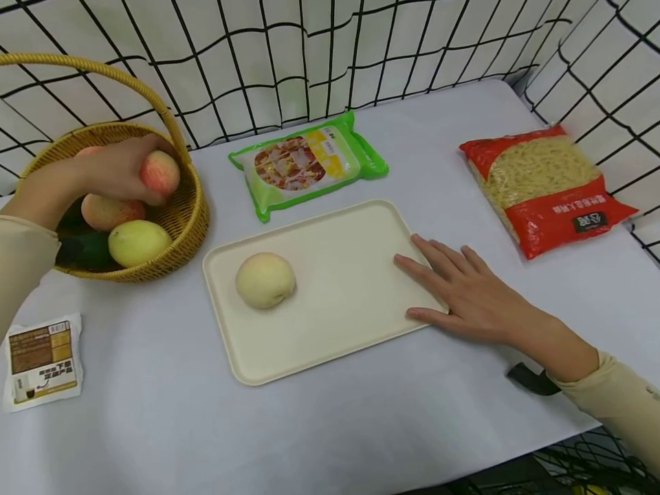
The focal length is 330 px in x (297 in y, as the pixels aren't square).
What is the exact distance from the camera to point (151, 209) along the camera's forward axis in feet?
1.59

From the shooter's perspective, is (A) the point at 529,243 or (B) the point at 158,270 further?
(A) the point at 529,243

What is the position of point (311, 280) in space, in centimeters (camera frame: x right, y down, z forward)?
(-2.7, 5.1, 46.6)

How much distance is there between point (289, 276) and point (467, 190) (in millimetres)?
330

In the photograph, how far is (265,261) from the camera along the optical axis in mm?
421

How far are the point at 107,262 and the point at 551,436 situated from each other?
625mm

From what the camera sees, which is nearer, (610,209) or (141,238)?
(141,238)

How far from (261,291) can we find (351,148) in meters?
0.29

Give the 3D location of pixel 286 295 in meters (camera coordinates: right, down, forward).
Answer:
(-0.058, 0.071, 0.440)

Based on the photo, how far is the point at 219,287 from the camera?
45.3cm

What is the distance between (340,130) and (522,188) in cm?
29.2

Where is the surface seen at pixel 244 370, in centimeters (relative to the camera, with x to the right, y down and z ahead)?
(-10.8, 17.1, 41.3)

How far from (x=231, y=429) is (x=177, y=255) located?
0.25m

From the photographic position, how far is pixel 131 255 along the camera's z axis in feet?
1.29

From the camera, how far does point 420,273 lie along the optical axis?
1.522ft

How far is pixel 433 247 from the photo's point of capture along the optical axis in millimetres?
475

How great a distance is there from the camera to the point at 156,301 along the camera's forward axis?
0.45 meters

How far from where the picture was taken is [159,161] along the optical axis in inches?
16.66

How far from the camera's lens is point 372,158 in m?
0.53

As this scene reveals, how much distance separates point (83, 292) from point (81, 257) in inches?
2.15

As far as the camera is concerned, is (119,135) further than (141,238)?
Yes
